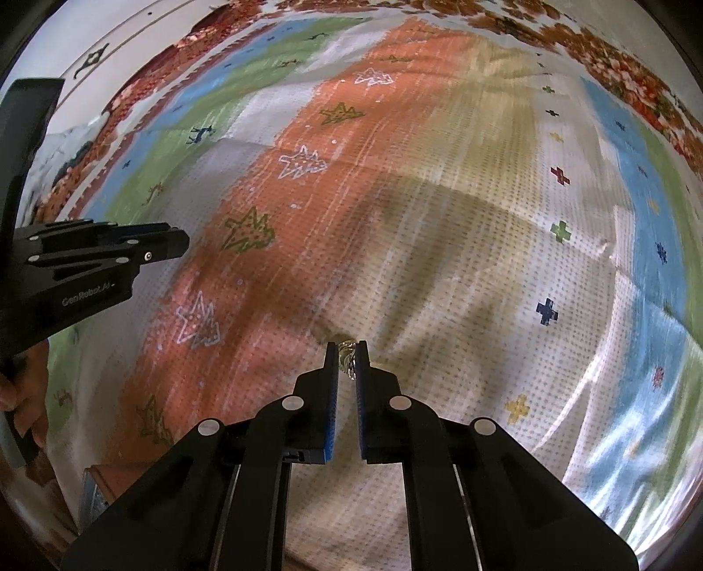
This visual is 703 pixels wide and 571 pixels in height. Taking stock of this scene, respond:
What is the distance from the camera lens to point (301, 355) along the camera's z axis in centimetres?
13.8

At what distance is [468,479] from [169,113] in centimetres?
47.1

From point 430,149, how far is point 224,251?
0.161m

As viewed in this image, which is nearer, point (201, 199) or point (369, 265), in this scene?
point (369, 265)

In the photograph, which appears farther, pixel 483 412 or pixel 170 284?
pixel 170 284

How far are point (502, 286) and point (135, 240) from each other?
0.206 m

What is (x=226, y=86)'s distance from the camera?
0.841ft

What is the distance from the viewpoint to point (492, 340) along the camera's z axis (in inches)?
4.96

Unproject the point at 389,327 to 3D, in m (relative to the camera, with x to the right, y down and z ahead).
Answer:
(0.020, 0.021, 0.137)

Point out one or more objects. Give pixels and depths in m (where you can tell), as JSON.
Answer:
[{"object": "patterned cloth", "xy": [440, 220], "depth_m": 0.152}, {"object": "small gold earring", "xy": [348, 358]}]

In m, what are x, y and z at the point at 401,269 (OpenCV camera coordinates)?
(0.028, -0.010, 0.146)

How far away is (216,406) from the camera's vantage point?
0.437ft

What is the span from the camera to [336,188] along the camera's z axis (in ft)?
0.563

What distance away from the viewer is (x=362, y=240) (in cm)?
15.5

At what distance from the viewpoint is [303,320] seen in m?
0.144

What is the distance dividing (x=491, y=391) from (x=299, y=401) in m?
0.099

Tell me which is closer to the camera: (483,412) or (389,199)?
(483,412)

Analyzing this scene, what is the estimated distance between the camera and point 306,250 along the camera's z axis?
15.8 cm
